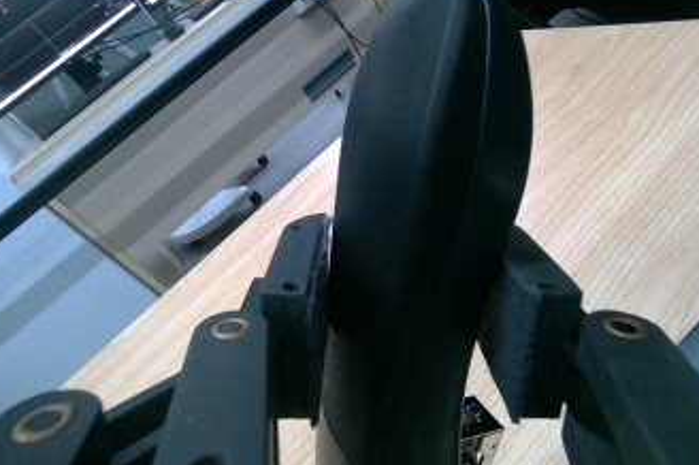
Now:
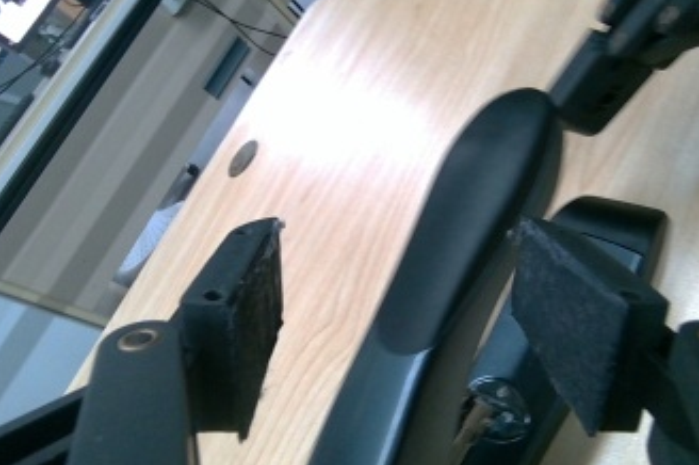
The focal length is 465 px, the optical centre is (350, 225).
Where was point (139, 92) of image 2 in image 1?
[245, 76]
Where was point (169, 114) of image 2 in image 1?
[264, 103]
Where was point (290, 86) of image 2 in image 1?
hidden
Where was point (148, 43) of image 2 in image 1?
[267, 34]
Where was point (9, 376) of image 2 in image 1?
[49, 300]
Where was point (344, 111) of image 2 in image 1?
hidden
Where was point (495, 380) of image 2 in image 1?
hidden
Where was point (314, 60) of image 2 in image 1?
hidden
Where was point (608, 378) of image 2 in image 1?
on the gripper
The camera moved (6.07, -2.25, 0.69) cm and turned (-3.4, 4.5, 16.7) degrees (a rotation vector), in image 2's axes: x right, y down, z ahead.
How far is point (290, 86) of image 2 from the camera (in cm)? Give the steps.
Same point in image 1: hidden, so can't triangulate
Estimated depth ≈ 53.1 cm
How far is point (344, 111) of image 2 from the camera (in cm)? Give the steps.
Same point in image 1: hidden, so can't triangulate
Estimated depth ≈ 42.2 cm
